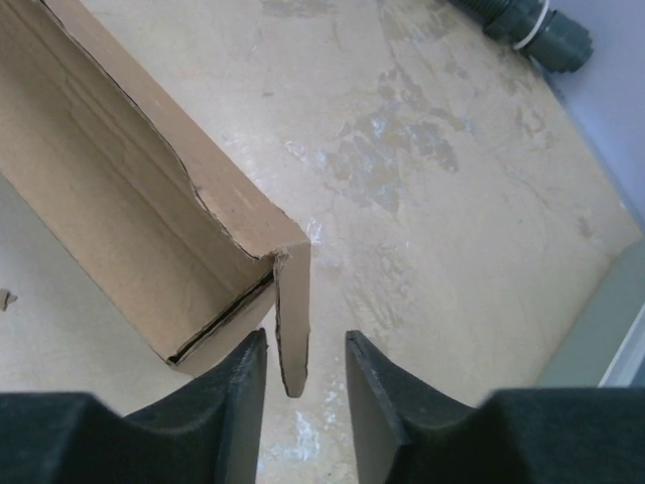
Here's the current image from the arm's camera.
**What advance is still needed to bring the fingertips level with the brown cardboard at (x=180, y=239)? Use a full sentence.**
Looking down the gripper's axis, the fingertips are behind the brown cardboard at (x=180, y=239) by 0.022 m.

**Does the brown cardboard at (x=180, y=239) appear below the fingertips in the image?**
No.

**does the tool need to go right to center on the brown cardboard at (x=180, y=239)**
No.

